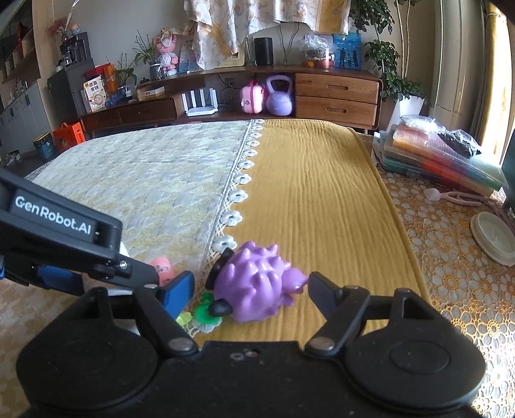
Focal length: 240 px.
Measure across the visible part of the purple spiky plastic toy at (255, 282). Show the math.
Real span: about 5.3 cm
Opposite edges: (215, 277), (302, 289)
Apparent span = sqrt((302 - 215)^2 + (289 - 277)^2) = 88 px
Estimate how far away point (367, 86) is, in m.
1.120
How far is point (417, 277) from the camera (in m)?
0.163
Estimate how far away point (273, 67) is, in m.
1.342
